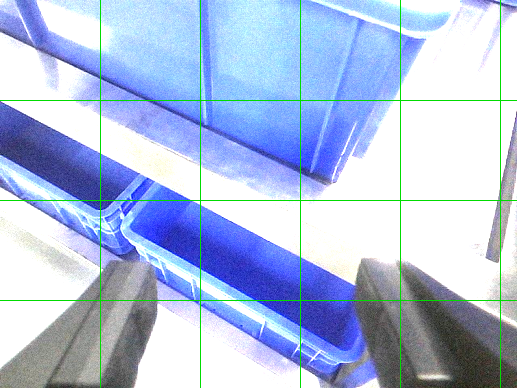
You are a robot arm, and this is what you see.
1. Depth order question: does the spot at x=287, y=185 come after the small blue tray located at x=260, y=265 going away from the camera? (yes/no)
No
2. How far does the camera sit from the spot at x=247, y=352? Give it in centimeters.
70.3 cm
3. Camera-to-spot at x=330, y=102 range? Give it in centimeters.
26.4 cm
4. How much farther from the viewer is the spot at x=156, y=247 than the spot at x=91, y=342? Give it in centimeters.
56.3 cm
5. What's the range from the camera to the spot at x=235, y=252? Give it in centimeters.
81.2 cm
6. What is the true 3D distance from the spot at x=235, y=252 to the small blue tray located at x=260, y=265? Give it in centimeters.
5.8 cm
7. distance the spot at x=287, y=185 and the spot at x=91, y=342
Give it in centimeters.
23.6 cm
